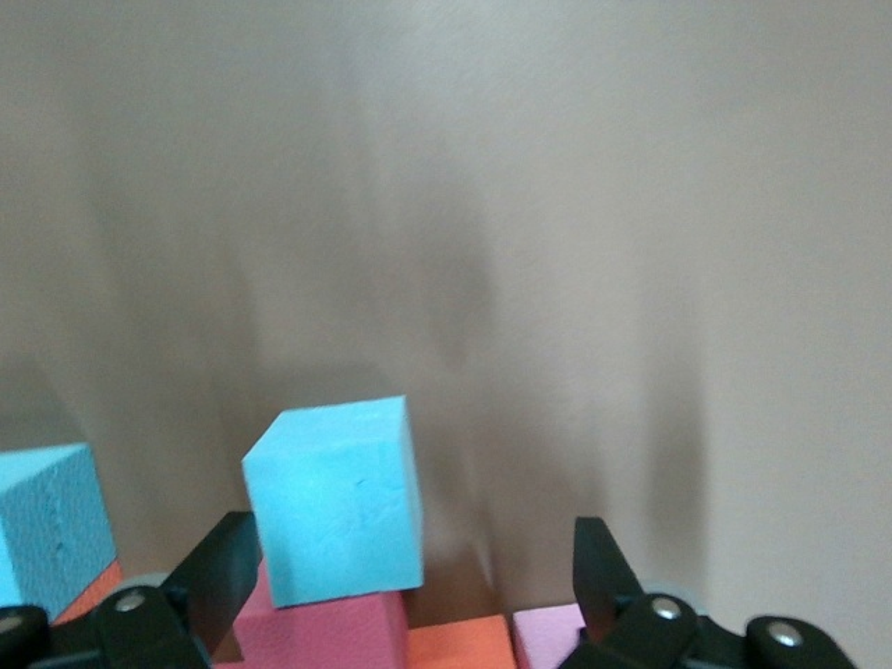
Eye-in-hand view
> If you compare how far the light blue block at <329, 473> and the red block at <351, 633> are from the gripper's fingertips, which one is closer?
light blue block
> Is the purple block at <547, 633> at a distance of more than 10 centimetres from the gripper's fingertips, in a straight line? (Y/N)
Y
